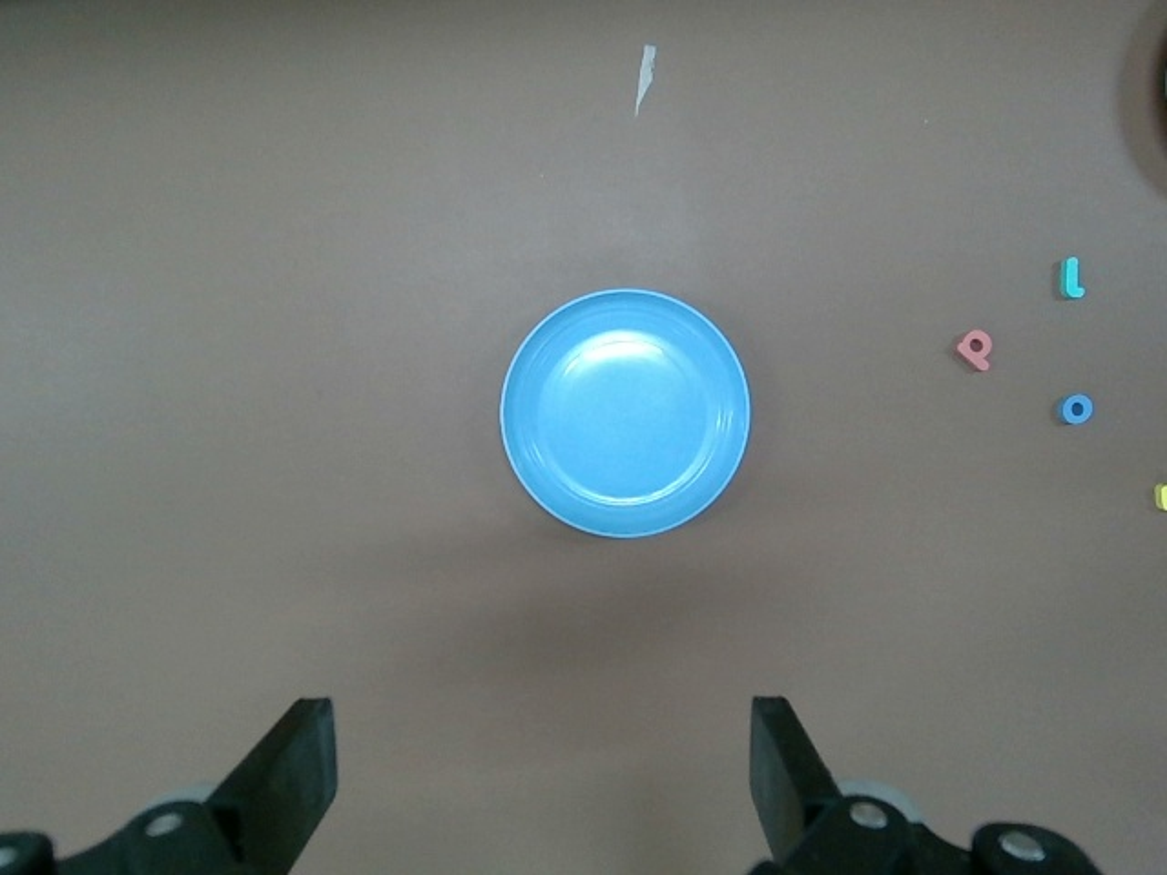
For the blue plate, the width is 197 millimeters.
